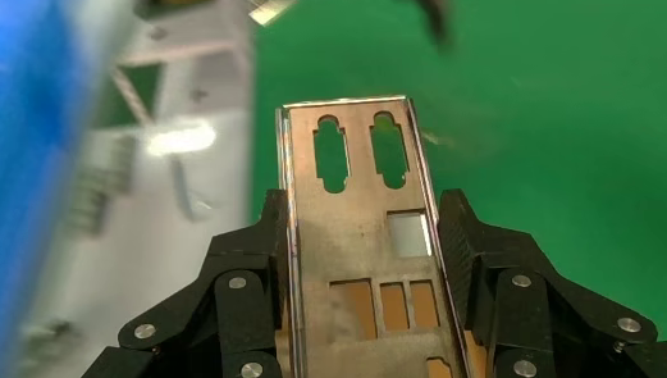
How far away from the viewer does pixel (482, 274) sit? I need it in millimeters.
roughly 128 millimeters
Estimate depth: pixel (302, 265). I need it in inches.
roughly 6.3 inches
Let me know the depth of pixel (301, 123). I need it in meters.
roughly 0.188 meters
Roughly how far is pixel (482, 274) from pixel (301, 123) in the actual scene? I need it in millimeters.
roughly 86 millimeters
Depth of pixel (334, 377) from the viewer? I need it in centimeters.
roughly 14.2 centimeters
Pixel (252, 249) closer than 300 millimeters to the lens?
yes
